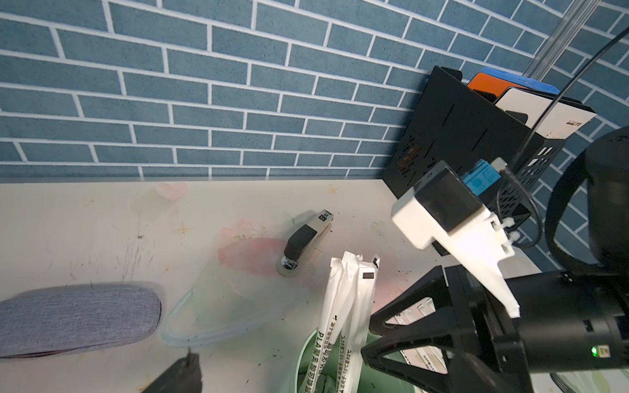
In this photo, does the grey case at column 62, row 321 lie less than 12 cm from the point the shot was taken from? No.
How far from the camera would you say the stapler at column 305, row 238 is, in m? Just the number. 0.427
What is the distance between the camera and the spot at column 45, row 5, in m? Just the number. 0.346
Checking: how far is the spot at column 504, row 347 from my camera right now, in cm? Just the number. 13.6
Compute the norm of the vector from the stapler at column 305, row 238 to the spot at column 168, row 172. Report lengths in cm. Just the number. 31.1
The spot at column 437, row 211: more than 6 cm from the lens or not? Yes.
